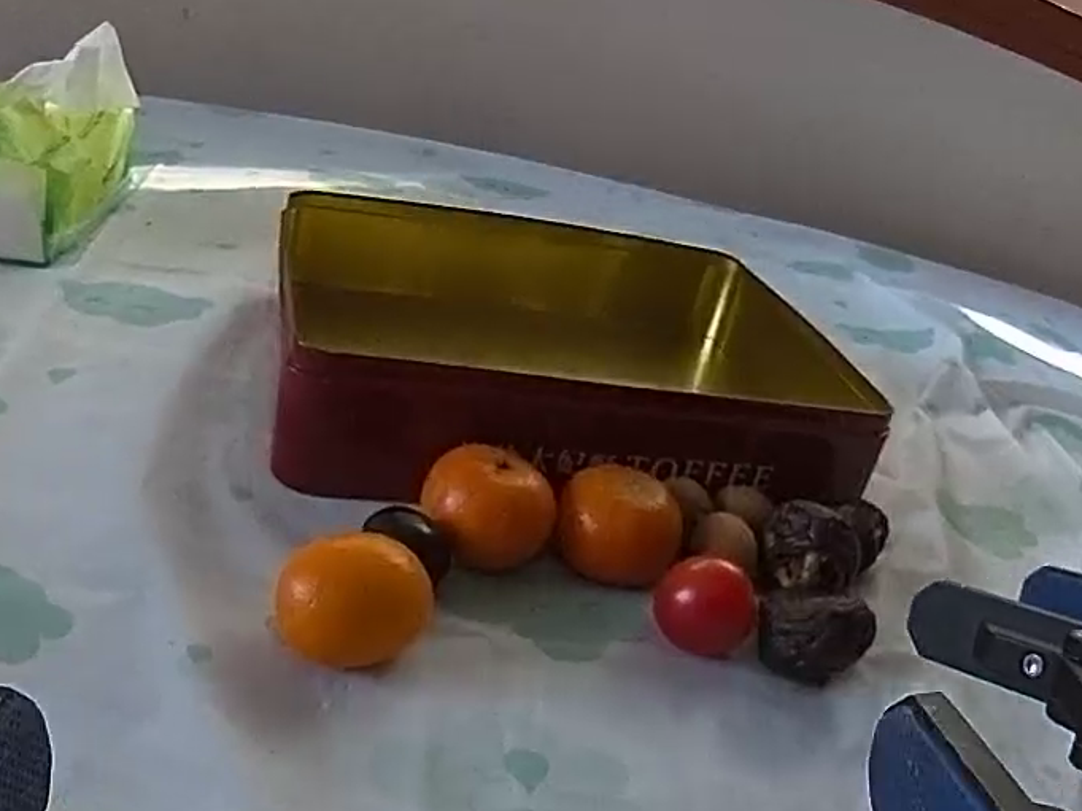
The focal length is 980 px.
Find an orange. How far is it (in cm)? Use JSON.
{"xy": [351, 598], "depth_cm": 24.3}
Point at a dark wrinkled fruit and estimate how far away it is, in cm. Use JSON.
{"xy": [811, 635], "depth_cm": 27.0}
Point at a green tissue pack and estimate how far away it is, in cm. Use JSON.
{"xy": [16, 175], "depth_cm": 41.7}
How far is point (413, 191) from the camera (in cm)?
66.1
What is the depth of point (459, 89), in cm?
87.7
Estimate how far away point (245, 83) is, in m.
0.88
